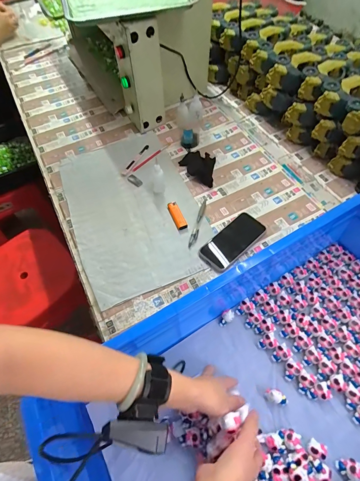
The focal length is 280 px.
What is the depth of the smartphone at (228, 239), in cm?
64.9
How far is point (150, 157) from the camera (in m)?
0.811
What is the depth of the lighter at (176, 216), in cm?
68.8
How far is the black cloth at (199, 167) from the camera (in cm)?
77.7
